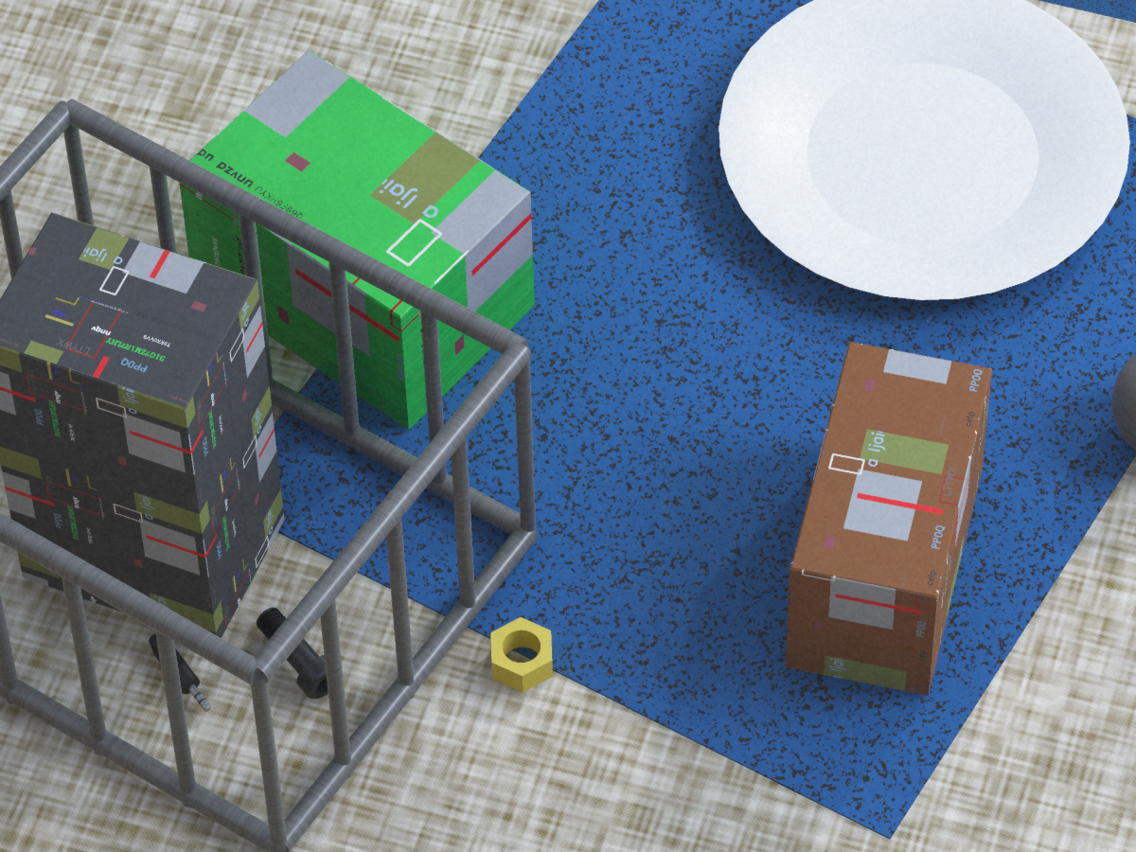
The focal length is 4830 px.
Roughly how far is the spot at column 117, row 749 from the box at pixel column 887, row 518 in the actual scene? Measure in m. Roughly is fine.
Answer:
Around 0.3 m.
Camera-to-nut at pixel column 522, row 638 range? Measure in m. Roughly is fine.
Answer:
Around 2.1 m.
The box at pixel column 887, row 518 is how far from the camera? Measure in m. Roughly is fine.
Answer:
Around 2.0 m.
